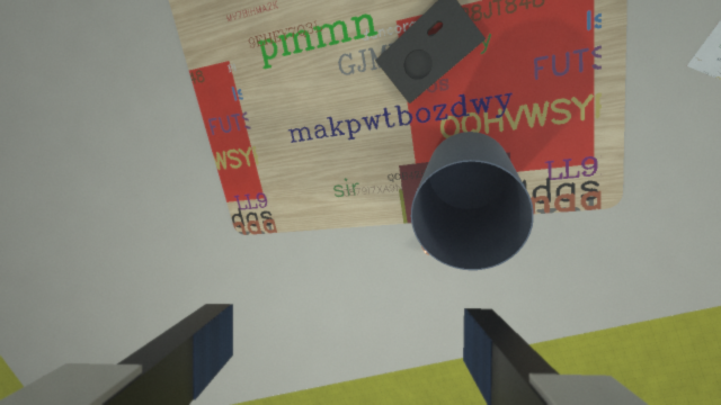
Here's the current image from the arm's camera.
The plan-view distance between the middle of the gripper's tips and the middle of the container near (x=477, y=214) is 2.1 inches.
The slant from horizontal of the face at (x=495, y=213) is 90°.
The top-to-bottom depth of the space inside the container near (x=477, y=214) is 5.6 inches.
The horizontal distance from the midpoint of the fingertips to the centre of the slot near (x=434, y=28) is 6.0 inches.
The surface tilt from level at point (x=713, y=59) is 0°.
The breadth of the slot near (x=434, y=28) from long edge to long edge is 0.3 inches.
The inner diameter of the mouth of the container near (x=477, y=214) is 3.3 inches.
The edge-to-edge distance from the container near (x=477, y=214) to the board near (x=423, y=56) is 2.1 inches.
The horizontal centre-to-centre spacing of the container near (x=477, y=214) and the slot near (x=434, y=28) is 5.9 inches.
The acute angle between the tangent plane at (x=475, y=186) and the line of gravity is 90°.
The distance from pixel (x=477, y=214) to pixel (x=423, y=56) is 6.8 inches.
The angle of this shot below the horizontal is 66°.
